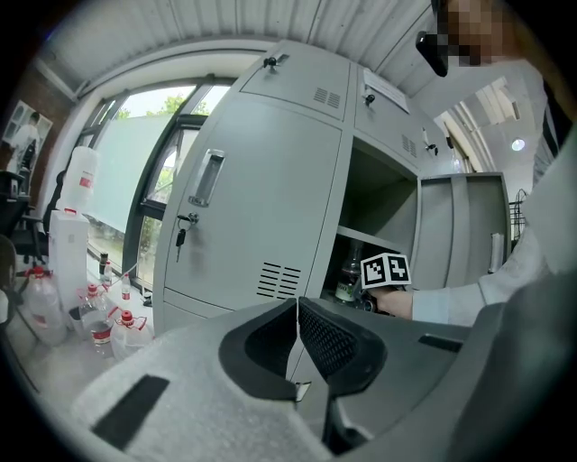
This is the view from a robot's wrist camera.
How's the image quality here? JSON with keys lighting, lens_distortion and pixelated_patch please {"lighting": "bright, daylight from windows", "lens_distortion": "strong fisheye with dark corners", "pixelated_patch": true}
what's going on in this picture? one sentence A wrist-style camera looks past black gripper jaws at a grey metal locker, where someone's hand is by an open compartment with a black-and-white marker cube, and plastic jugs sit on the left near the windows.
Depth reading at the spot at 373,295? It's 259 millimetres away.
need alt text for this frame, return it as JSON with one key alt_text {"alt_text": "Fisheye view past a black gripper toward grey metal lockers, with a hand holding a marker cube near an open compartment and plastic jugs by a window"}
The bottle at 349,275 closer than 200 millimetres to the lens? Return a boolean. false
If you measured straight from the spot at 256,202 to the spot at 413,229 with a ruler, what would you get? roughly 417 millimetres
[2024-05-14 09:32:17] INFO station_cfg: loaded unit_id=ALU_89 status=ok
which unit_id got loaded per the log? ALU_89
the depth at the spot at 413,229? Around 314 millimetres.
